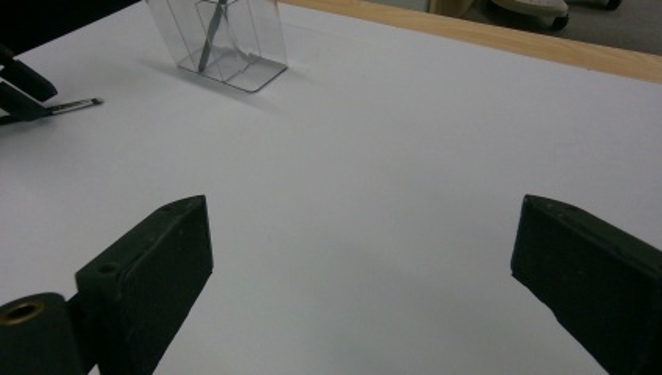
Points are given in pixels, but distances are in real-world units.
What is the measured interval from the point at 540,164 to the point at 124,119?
1.204 ft

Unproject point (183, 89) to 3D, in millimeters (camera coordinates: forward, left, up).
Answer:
(353, 153, 101)

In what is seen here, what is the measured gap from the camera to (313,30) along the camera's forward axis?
1.366ft

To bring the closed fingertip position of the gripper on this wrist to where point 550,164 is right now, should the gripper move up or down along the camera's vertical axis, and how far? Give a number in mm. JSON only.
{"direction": "up", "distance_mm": 23}

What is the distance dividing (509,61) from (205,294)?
0.346 m

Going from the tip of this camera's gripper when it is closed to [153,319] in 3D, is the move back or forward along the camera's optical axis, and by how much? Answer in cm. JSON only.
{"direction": "back", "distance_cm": 4.7}

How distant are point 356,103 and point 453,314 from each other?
0.199 meters

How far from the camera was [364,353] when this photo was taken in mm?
175

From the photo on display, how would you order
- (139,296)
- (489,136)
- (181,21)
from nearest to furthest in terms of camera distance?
(139,296) < (489,136) < (181,21)

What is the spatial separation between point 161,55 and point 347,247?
0.348 metres

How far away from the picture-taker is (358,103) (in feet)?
1.025

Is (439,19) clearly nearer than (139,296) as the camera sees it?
No

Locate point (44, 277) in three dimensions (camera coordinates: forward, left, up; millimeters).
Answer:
(220, 186, -59)

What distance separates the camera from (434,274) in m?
0.200

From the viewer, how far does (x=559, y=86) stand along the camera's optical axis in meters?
0.306

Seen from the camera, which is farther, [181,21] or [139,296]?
[181,21]

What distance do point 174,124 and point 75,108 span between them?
0.122 m

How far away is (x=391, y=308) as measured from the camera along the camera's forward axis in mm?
189

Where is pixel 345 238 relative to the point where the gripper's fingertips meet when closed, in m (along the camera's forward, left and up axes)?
(0.108, -0.001, -0.027)

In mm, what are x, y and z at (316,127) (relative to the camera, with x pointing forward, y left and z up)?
(296, 12, 52)

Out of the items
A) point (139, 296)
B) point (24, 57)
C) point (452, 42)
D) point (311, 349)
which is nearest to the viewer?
point (139, 296)

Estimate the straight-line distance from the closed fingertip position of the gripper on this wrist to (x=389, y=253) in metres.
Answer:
0.108

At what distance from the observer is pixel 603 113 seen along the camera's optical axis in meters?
0.278

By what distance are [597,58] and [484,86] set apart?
15.9cm

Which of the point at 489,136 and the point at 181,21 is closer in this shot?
the point at 489,136

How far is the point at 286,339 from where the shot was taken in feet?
0.598

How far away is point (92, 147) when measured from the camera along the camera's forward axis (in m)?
0.303
